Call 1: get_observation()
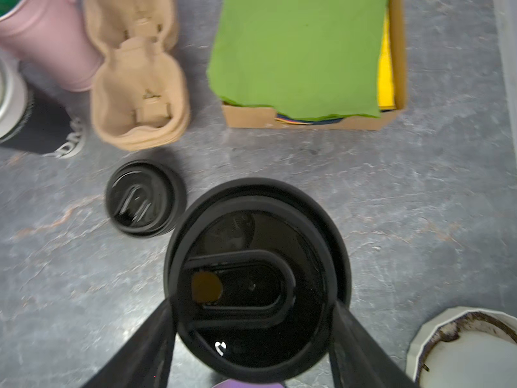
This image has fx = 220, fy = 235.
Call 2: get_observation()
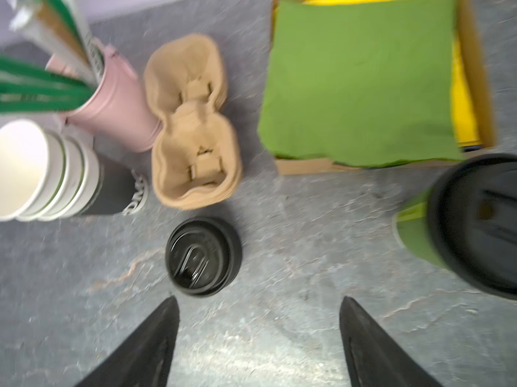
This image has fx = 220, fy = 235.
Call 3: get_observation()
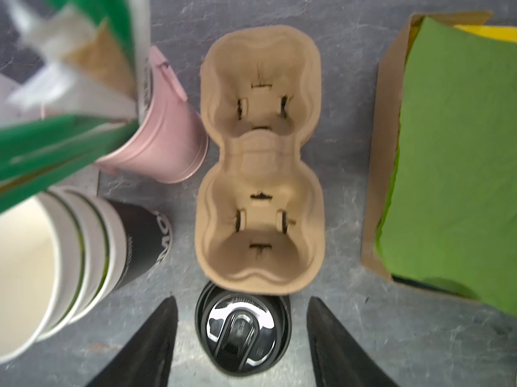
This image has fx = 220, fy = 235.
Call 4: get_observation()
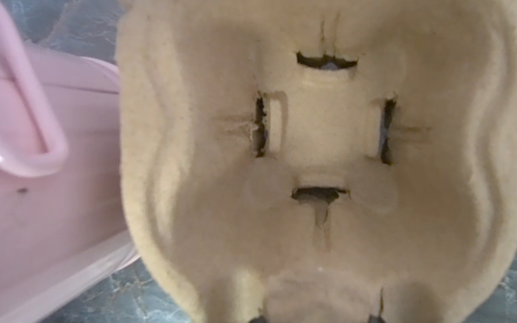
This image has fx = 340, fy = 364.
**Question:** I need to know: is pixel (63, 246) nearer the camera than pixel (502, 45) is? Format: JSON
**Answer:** {"result": false}

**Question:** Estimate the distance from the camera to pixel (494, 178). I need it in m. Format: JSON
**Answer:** {"result_m": 0.080}

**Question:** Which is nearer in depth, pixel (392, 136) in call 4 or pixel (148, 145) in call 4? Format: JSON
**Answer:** {"result": "pixel (148, 145) in call 4"}

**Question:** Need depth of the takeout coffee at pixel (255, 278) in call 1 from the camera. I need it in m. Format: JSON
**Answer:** {"result_m": 0.094}

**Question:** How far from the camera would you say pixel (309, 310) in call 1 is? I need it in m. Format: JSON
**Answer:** {"result_m": 0.090}

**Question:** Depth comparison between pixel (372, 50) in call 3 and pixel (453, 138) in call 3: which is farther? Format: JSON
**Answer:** {"result": "pixel (372, 50) in call 3"}

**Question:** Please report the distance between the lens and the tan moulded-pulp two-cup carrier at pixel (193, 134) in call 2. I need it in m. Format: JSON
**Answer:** {"result_m": 0.275}

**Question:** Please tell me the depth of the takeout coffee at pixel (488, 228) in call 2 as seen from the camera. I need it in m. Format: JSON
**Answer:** {"result_m": 0.134}

